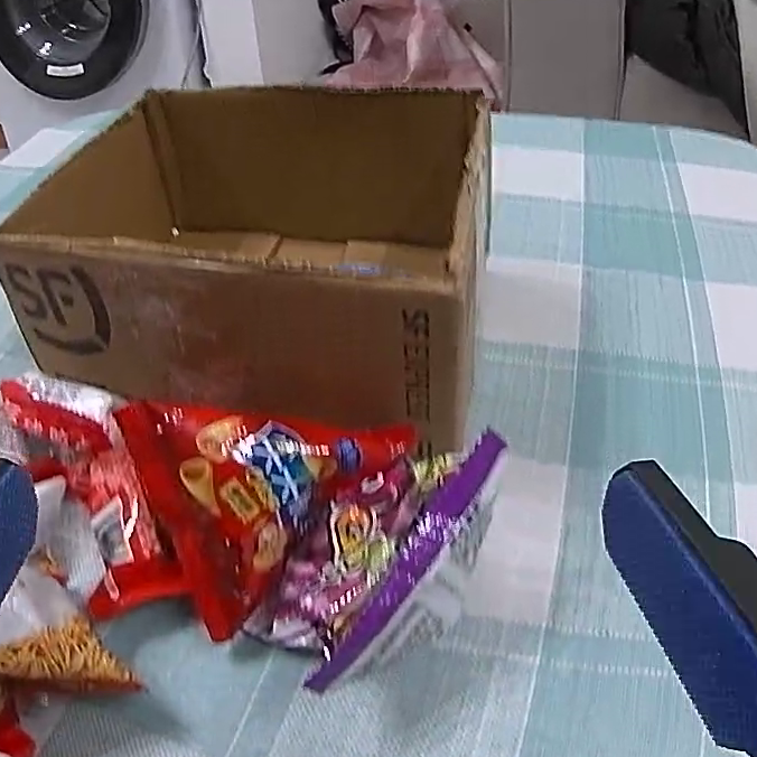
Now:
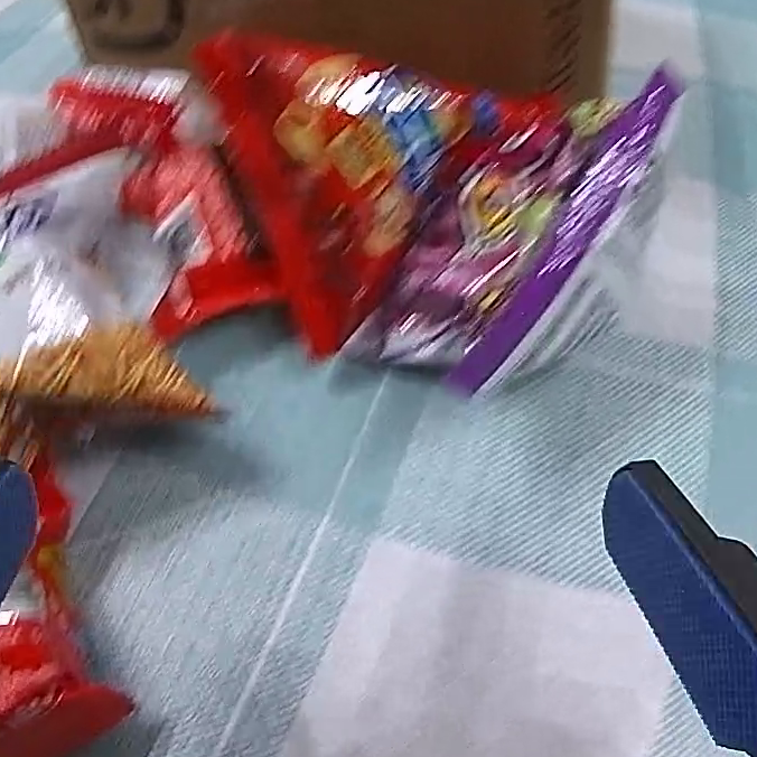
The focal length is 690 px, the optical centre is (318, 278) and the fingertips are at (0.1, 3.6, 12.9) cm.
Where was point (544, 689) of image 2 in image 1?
out of view
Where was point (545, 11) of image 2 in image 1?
[404, 362]
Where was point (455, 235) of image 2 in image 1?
[324, 553]
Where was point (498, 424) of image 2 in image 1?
[357, 695]
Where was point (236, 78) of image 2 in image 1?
[147, 438]
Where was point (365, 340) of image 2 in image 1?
[255, 626]
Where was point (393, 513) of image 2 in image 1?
out of view
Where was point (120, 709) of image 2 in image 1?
out of view
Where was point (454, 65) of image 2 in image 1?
[332, 397]
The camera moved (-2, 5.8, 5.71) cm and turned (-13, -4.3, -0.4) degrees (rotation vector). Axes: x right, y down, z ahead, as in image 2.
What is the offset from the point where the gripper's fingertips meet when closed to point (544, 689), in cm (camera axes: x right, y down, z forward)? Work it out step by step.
Same point in image 1: out of view, so can't triangulate
Depth by eye ≈ 13.8 cm
Right of the camera ≈ 5.4 cm
Down from the camera ≈ 9.9 cm
From the fingertips = (right, down, depth) − fingertips = (5.4, 9.9, 13.8) − (0.1, 3.6, 12.9) = (5.3, 6.3, 0.9) cm
Between the fingers? no
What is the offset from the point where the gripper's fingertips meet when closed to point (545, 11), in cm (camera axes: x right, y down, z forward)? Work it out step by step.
Same point in image 1: (404, 362)
Lens distortion: too large to triangulate
Depth by eye ≈ 20.0 cm
Right of the camera ≈ 7.3 cm
Down from the camera ≈ -8.5 cm
From the fingertips = (right, down, depth) − fingertips = (7.3, -8.5, 20.0) − (0.1, 3.6, 12.9) = (7.2, -12.1, 7.1) cm
Between the fingers? no
